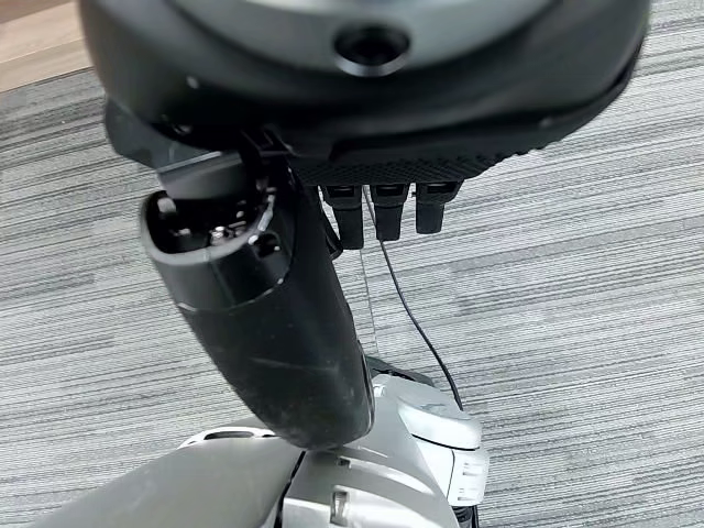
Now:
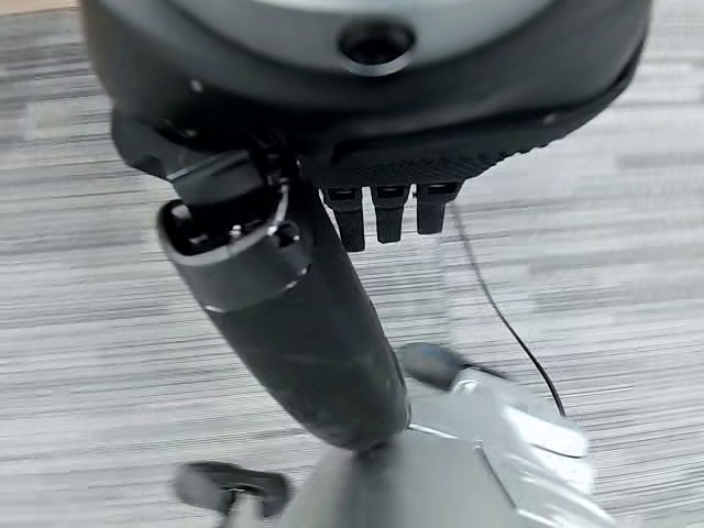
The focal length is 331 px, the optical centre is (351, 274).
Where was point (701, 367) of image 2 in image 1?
[650, 362]
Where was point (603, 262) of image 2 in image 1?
[528, 258]
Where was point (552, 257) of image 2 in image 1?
[474, 258]
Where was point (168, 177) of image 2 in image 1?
on the gripper
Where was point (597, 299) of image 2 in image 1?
[525, 297]
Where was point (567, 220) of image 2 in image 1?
[487, 219]
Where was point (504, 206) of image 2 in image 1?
hidden
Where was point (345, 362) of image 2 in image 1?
on the gripper
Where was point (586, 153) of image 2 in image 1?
hidden
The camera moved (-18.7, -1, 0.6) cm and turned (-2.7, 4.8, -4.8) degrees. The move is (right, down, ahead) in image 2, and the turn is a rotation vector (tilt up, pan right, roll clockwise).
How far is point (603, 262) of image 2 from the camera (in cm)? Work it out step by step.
Same point in image 1: (528, 258)
Lens distortion: small
Corrected for the turn = (528, 258) rotated by (2.7, -4.8, 4.8) degrees = (495, 256)
Parallax in x = 495 − 603 = -108 px
Pixels from centre = 495 − 351 = 144 px
Depth = (focal length × move right − pixels from centre × move ahead) ÷ parallax = (331 × (-18.7) − 144 × 0.6) ÷ (-108) = (-6189.7 − 86.4) ÷ (-108) = -6276.1 ÷ (-108) = 58.1 cm
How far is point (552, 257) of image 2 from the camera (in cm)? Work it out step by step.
Same point in image 1: (474, 258)
Lens distortion: small
Corrected for the turn = (474, 258) rotated by (2.7, -4.8, 4.8) degrees = (445, 252)
Parallax in x = 445 − 552 = -107 px
Pixels from centre = 445 − 351 = 94 px
Depth = (focal length × move right − pixels from centre × move ahead) ÷ parallax = (331 × (-18.7) − 94 × 0.6) ÷ (-107) = (-6189.7 − 56.4) ÷ (-107) = -6246.1 ÷ (-107) = 58.4 cm
